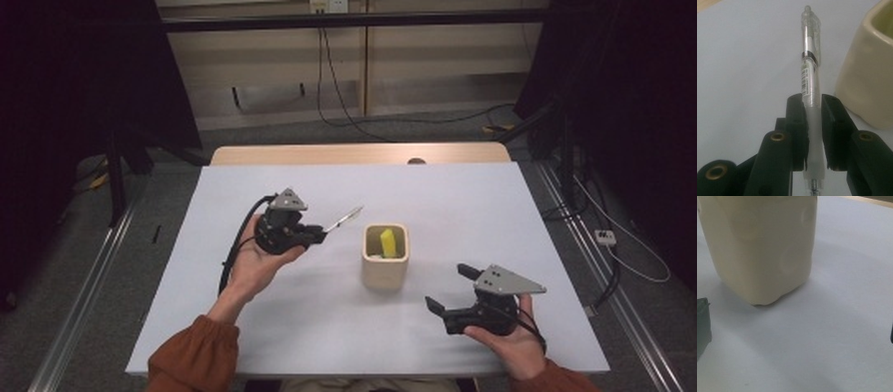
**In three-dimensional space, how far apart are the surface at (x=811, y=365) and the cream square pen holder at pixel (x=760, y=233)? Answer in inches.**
Approximately 3.9 inches.

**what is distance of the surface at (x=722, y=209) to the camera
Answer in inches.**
Approximately 4.9 inches.

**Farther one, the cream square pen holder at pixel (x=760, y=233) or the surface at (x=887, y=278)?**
The surface at (x=887, y=278).

